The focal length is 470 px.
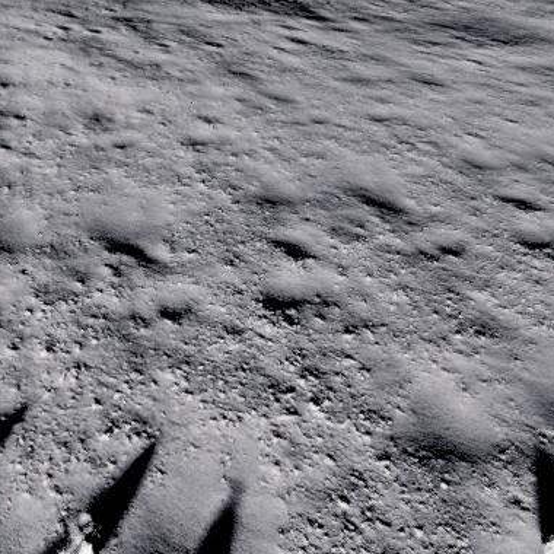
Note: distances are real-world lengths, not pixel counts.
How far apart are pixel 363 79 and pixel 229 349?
28.9 ft

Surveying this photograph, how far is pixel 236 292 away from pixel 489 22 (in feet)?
51.4

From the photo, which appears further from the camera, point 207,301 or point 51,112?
point 51,112

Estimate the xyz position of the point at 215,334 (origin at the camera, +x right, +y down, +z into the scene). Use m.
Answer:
(-0.75, 0.64, 5.53)

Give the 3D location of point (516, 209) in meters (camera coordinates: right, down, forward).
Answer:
(3.86, -1.17, 8.08)

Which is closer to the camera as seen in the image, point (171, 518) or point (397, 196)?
point (171, 518)

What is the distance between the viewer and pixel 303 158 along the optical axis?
8.52m

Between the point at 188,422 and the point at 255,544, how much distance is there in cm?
117

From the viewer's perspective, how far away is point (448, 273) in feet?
22.2

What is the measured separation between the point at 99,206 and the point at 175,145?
221 cm

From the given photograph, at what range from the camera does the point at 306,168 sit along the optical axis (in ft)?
27.2

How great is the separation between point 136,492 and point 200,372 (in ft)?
4.24

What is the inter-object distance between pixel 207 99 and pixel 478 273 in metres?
6.49

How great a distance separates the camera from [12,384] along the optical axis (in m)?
4.75

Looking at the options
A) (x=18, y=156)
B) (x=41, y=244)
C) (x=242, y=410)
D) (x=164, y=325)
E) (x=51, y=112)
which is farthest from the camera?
(x=51, y=112)

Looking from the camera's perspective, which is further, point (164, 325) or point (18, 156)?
point (18, 156)

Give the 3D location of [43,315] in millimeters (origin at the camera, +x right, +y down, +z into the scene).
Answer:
(-2787, 450, 5367)

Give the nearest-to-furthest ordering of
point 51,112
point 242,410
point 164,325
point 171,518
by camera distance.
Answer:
point 171,518 → point 242,410 → point 164,325 → point 51,112

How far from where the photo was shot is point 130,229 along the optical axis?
21.6 feet

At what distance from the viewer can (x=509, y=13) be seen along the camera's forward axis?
17.1m

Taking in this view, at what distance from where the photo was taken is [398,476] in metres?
4.74

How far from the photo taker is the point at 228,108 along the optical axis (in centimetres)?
965

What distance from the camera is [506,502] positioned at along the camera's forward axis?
4743 mm
